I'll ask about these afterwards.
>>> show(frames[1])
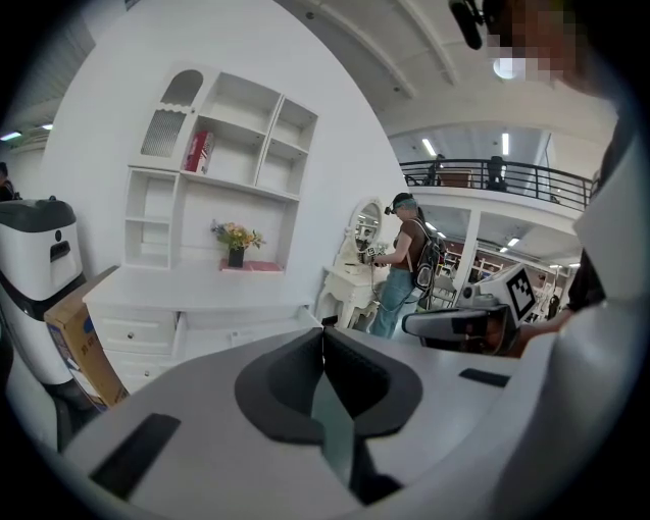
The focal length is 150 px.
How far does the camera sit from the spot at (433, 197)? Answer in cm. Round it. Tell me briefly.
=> Estimated at 320 centimetres.
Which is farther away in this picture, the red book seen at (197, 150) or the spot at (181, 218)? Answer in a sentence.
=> The spot at (181, 218) is further.
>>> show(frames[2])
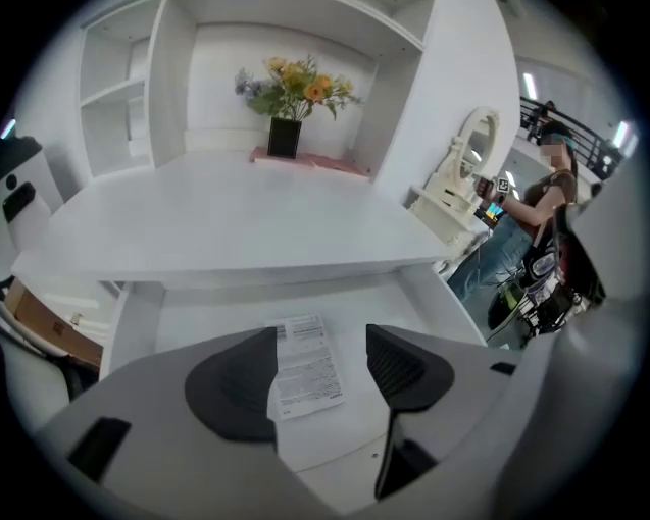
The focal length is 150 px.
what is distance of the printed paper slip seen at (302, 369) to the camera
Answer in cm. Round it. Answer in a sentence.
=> The camera is 18 centimetres from the printed paper slip seen at (302, 369).
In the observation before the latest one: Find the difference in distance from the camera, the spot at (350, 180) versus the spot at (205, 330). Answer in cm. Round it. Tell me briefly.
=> Approximately 92 centimetres.
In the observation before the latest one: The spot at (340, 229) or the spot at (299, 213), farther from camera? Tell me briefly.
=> The spot at (340, 229), by depth.
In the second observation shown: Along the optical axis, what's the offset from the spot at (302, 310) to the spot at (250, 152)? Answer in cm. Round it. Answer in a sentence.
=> It's 20 centimetres deeper.
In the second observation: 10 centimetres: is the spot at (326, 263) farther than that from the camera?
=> Yes
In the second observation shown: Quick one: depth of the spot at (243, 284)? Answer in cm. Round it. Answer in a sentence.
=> It's roughly 24 centimetres from the lens.
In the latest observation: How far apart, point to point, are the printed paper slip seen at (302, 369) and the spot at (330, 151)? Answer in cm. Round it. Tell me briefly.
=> approx 74 centimetres
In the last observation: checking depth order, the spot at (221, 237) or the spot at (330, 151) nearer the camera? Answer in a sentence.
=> The spot at (221, 237) is closest.
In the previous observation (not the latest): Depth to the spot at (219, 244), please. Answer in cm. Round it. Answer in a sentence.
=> It's roughly 93 centimetres from the lens.
